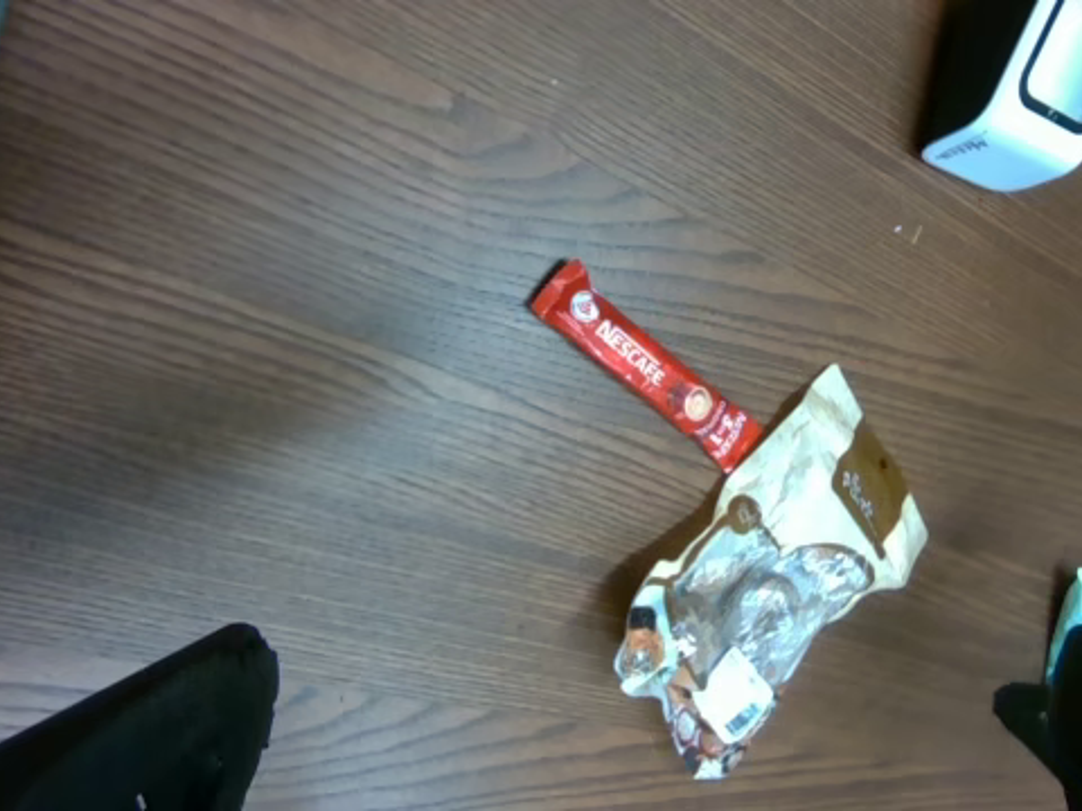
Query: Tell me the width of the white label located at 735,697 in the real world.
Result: roughly 3.9 centimeters
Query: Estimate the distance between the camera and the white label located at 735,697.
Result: roughly 41.8 centimeters
